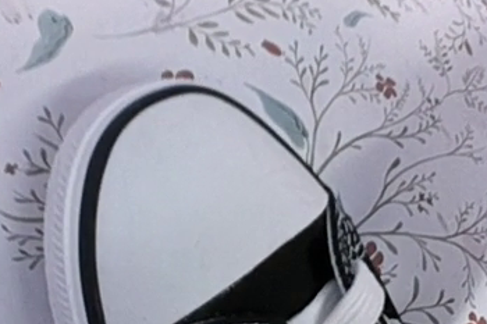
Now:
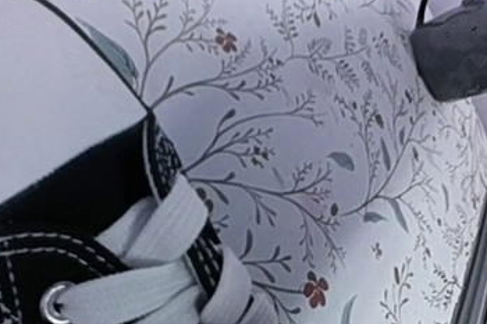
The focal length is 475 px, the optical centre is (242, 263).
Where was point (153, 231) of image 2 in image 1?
[339, 318]
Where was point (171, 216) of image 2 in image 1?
[355, 305]
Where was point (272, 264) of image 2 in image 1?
[436, 309]
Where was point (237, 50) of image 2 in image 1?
[397, 95]
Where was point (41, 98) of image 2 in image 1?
[235, 200]
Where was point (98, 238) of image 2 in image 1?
[290, 322]
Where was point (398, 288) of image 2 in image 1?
out of view
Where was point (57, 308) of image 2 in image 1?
out of view
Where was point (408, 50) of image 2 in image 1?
out of view
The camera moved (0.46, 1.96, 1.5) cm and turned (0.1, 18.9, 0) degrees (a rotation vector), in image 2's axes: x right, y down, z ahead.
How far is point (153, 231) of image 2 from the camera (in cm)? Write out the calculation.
Match in image 1: (339, 318)
Lens distortion: small
Corrected for the turn = (339, 318) rotated by (-0.1, -18.9, 0) degrees = (181, 318)
Parallax in y = 318 - 231 = 87 px
Pixels from centre = 318 - 263 = 55 px
Depth = (focal length · move down - pixels from centre · move ahead) / parallax = (475 · 1.96 - 55 · 1.5) / 87 = (931 - 82.5) / 87 = 848.5 / 87 = 9.8 cm
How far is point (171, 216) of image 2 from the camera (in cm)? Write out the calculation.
Match in image 1: (355, 305)
Lens distortion: small
Corrected for the turn = (355, 305) rotated by (-0.1, -18.9, 0) degrees = (196, 305)
Parallax in y = 305 - 216 = 89 px
Pixels from centre = 305 - 263 = 42 px
Depth = (focal length · move down - pixels from centre · move ahead) / parallax = (475 · 1.96 - 42 · 1.5) / 89 = (931 - 63) / 89 = 868 / 89 = 9.8 cm
